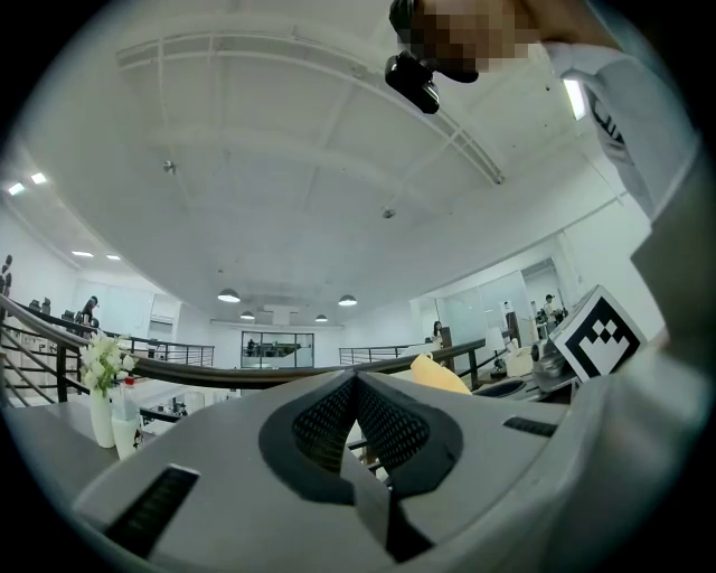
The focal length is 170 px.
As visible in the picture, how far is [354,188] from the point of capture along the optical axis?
8.616ft

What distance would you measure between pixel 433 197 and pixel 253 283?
5.632 metres

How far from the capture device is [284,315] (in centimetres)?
592.3

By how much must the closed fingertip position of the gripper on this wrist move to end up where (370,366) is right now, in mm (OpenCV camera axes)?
(54, 343, 670)

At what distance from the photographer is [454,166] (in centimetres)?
215.6

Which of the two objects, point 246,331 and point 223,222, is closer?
point 223,222

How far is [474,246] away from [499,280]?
6.361ft

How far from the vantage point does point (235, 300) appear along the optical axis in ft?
10.811

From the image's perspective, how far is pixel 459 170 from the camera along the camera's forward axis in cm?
222.2

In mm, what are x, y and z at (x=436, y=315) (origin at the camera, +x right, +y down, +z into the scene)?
(2433, 899, 4895)

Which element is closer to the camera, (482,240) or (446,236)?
(482,240)

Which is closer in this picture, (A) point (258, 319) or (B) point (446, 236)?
(B) point (446, 236)

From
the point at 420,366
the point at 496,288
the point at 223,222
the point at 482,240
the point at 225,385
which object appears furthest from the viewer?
the point at 496,288

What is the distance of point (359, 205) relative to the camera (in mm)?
2987

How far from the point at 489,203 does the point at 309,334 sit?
663.9 cm

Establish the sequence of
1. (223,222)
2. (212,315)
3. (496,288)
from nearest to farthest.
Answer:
(223,222) → (496,288) → (212,315)

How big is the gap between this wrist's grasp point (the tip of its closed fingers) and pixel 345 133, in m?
2.650

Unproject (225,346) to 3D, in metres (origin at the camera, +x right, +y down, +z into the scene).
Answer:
(-5.087, 2.314, 5.259)

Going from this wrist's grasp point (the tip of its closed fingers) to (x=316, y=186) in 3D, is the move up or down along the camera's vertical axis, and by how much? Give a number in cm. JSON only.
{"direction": "up", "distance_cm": 171.9}

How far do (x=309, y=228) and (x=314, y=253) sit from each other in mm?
897

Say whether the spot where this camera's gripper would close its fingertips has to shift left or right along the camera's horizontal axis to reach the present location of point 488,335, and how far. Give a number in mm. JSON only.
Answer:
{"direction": "right", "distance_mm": 997}

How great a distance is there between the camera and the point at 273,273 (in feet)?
15.736

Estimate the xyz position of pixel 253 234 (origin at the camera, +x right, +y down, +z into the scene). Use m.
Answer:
(-2.332, -1.151, 3.305)

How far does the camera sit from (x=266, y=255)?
4.014 metres

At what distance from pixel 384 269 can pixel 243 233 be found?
368.7 centimetres

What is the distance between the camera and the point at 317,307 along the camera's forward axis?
6.561 metres

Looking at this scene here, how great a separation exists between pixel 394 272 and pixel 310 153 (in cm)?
330.7
